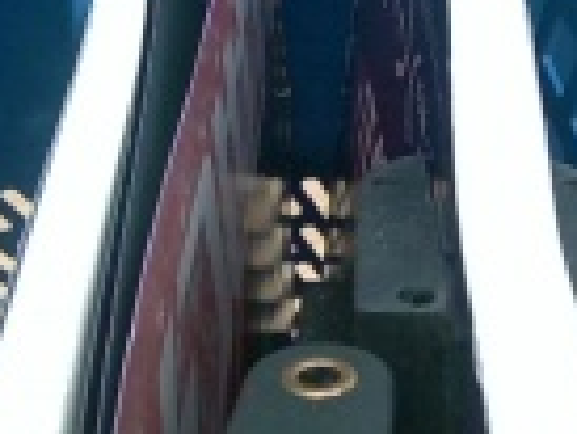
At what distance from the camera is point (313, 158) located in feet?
0.837

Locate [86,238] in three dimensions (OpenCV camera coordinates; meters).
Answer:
(-0.016, 0.002, 0.076)

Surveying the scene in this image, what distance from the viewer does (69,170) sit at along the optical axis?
0.262 feet

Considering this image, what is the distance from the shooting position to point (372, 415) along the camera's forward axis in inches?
2.63

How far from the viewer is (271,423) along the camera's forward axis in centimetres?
6.6

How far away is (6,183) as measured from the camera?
0.251 metres

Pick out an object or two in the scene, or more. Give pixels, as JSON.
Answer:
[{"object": "dark magazine", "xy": [478, 99]}]

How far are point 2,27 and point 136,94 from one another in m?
0.137

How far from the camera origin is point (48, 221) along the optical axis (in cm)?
7.7

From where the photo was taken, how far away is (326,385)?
0.071 metres

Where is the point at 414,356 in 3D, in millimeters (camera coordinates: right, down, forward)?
(11, 12, 76)

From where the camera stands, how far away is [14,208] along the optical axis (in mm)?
260
